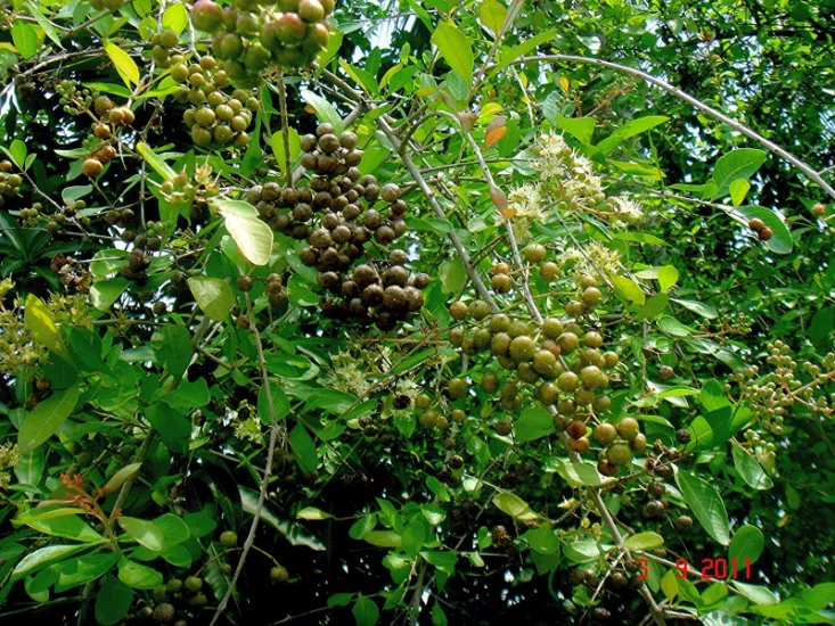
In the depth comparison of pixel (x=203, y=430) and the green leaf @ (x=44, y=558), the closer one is the green leaf @ (x=44, y=558).
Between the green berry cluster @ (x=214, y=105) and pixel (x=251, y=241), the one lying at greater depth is the green berry cluster @ (x=214, y=105).
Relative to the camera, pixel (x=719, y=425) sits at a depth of 13 inches.
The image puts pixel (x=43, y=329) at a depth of 13 inches.
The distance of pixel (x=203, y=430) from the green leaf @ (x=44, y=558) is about 5 inches.
